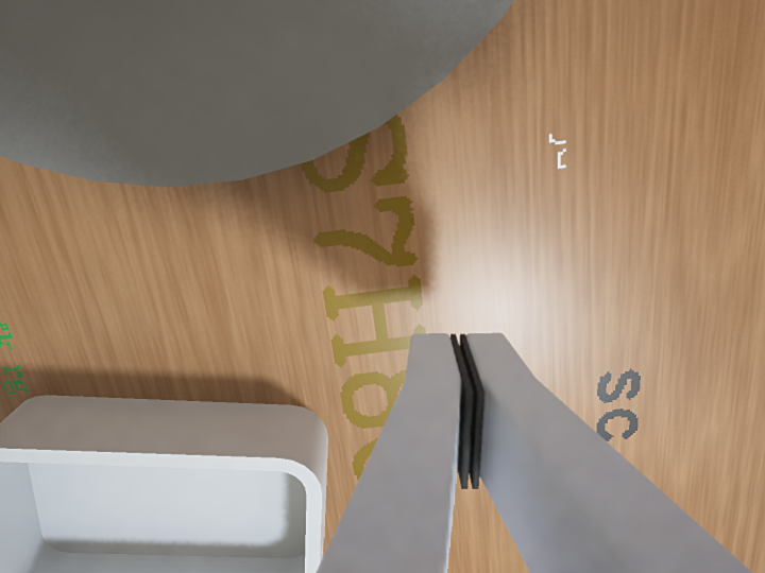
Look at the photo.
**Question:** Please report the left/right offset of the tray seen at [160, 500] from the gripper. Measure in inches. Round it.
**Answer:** 3 in to the left

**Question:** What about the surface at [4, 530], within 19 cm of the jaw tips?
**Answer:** yes

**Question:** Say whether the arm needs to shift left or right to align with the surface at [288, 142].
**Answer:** left

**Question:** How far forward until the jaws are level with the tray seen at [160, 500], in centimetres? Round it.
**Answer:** 3 cm

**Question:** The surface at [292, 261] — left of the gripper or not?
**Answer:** yes

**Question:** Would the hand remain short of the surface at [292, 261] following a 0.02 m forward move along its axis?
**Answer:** yes

